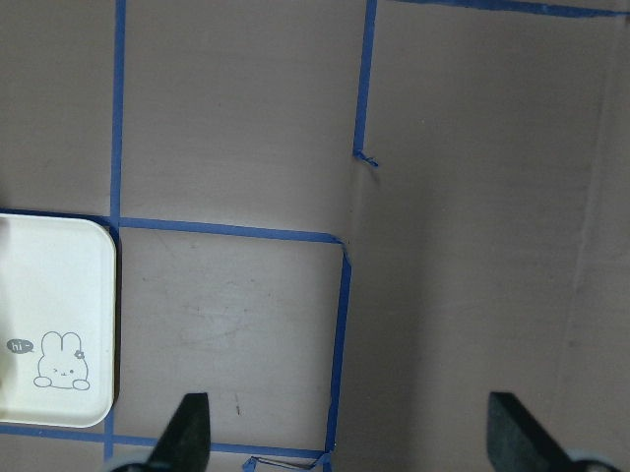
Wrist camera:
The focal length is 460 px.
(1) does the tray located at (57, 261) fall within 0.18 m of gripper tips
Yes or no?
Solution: no
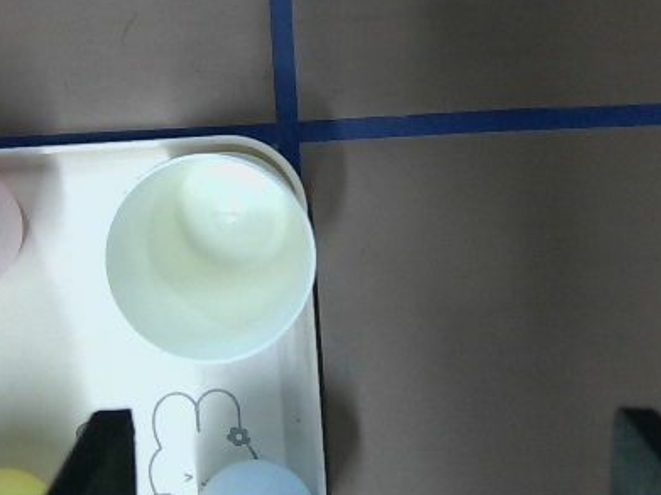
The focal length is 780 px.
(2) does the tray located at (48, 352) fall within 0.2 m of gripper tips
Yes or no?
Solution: no
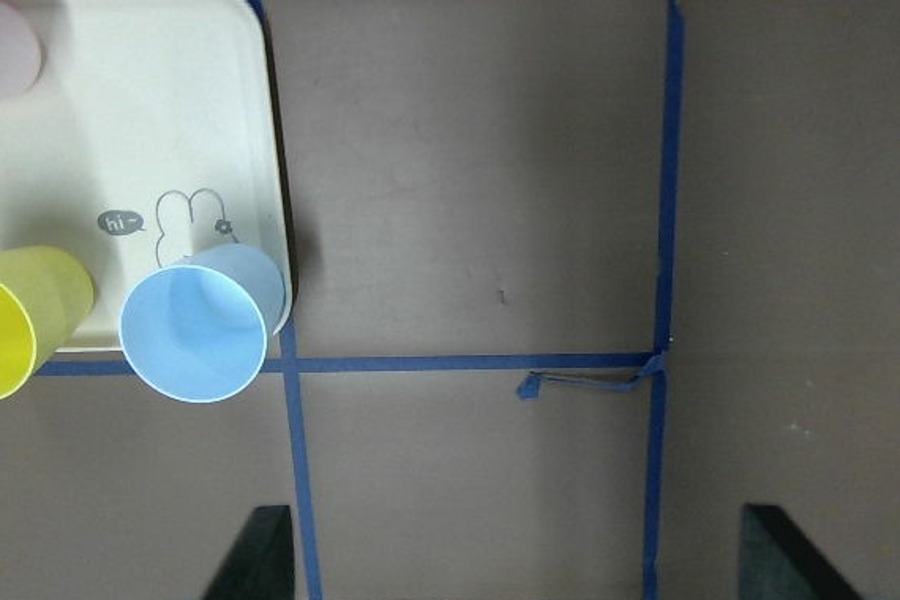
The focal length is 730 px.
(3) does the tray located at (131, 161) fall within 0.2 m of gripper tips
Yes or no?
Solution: no
